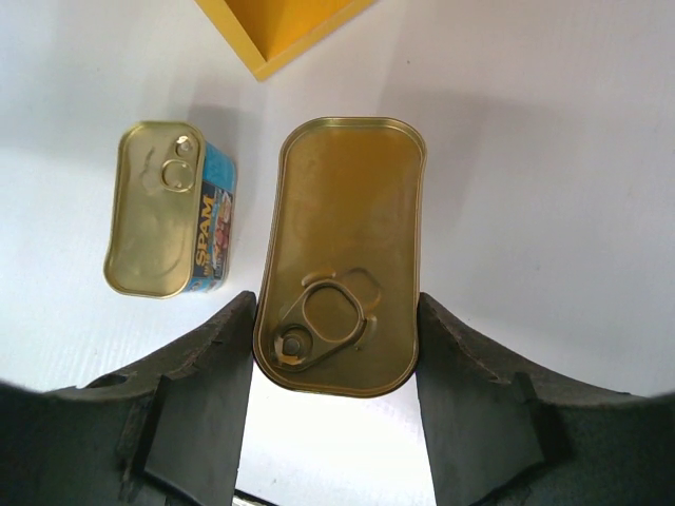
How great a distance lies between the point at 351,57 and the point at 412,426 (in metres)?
0.237

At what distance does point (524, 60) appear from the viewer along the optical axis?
0.251 m

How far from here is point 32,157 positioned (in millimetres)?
312

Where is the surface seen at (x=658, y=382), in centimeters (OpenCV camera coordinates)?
(17.3, 7.1, 22.3)

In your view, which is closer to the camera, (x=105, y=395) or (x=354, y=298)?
(x=105, y=395)

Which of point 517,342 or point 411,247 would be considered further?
point 517,342

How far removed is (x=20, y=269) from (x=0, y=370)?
7.5 centimetres

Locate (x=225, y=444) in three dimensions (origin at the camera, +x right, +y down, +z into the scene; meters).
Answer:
(-0.028, 0.047, 0.100)

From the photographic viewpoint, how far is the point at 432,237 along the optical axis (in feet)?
0.826

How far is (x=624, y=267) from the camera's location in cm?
23.1

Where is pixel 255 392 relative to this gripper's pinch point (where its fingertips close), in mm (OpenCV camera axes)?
(-53, 73, 114)

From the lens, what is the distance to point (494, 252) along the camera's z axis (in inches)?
9.62

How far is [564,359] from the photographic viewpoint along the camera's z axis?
0.232 meters

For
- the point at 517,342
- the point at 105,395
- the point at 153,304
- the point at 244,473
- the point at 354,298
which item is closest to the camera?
the point at 105,395

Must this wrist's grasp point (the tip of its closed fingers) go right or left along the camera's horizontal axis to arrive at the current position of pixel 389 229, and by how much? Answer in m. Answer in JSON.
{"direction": "right", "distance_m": 0.019}

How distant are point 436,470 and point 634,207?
0.676 feet

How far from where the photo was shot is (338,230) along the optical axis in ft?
0.471

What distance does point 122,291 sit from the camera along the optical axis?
231mm

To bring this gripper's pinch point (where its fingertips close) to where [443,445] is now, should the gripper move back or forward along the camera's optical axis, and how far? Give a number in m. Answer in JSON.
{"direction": "back", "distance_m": 0.047}

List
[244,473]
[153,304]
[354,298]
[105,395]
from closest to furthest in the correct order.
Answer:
[105,395] → [354,298] → [244,473] → [153,304]

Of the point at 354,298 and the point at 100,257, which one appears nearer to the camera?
the point at 354,298

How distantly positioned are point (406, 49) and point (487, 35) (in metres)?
0.051

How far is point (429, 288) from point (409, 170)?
0.386ft

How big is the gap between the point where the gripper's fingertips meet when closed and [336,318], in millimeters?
18

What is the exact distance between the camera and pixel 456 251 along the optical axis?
249mm

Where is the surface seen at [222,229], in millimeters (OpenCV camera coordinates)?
(-75, -15, 260)

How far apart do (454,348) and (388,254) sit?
4.9 centimetres
